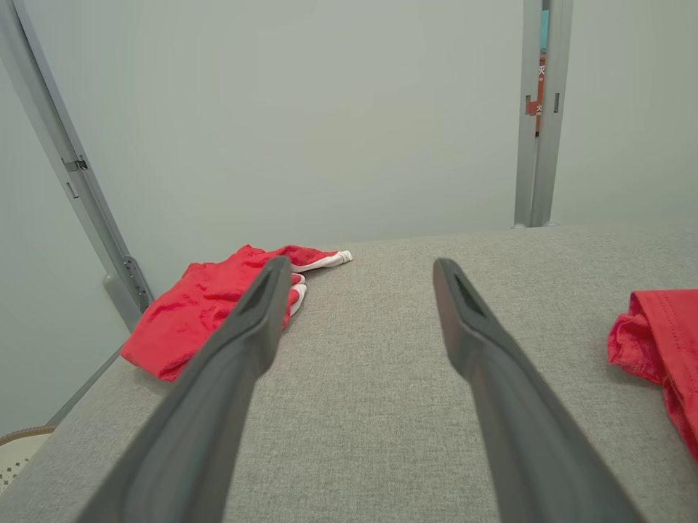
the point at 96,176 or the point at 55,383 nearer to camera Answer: The nearer one is the point at 55,383.
